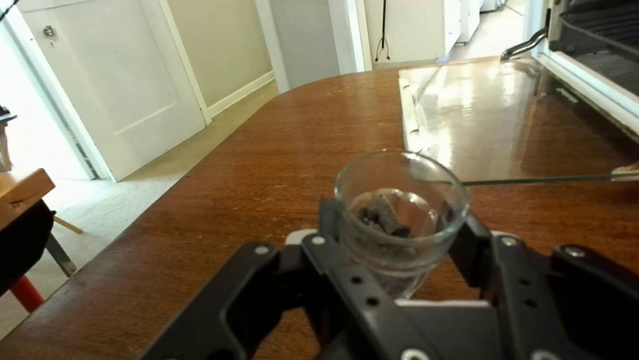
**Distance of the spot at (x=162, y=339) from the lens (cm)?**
8.2 cm

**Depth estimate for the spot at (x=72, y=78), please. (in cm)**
210.6 cm

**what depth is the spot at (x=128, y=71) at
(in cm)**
237.9 cm

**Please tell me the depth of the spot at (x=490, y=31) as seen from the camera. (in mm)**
3737 mm

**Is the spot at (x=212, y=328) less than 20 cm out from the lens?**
yes

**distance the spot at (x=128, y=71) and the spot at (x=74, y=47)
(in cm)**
32.4 cm

